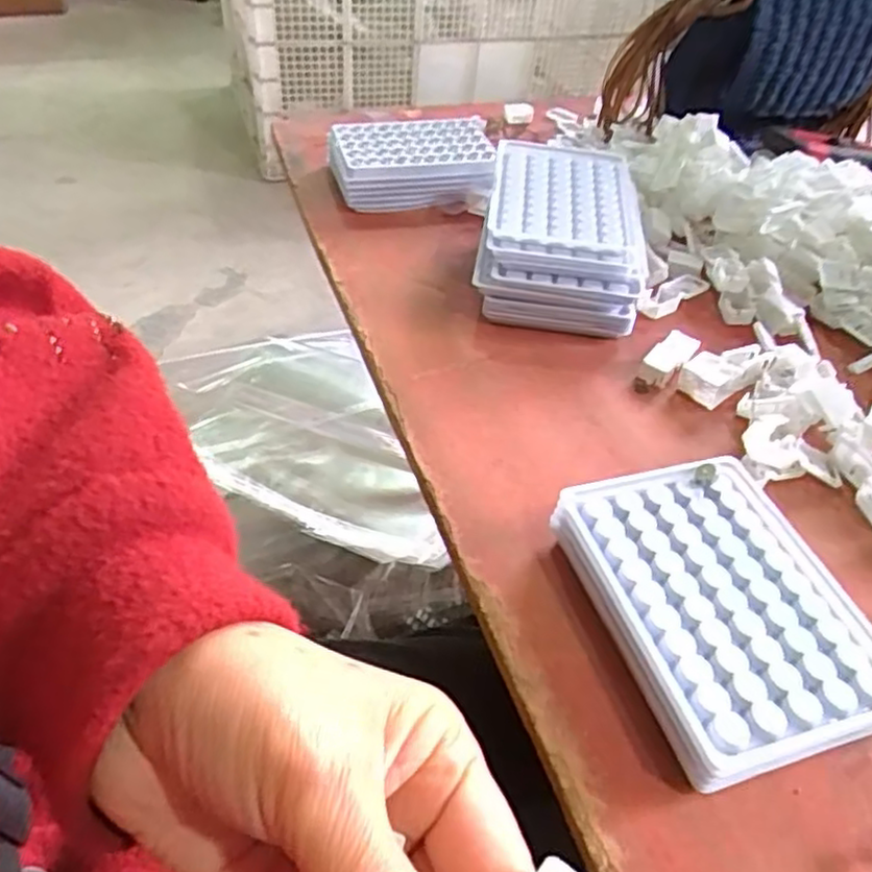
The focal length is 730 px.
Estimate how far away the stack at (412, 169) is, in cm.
58.2
